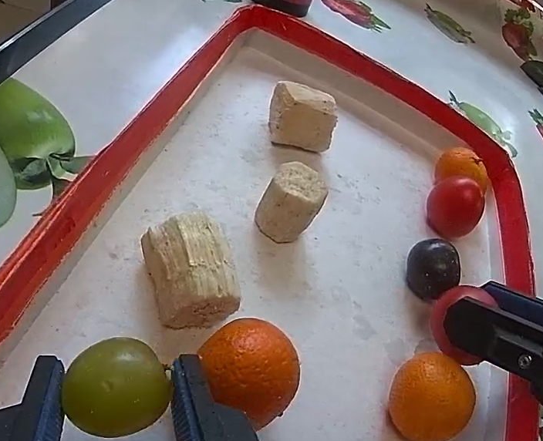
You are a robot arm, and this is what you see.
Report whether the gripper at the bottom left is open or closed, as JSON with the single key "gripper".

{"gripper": "closed"}

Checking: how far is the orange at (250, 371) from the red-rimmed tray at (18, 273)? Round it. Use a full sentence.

The red-rimmed tray at (18, 273) lies at a distance from the orange at (250, 371) of about 3 in.

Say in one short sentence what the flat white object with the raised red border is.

It is a tray.

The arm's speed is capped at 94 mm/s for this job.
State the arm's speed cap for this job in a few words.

94 mm/s

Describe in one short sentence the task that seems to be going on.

Small round fruits and pale chunks seem to be getting picked up or sorted on a tray.

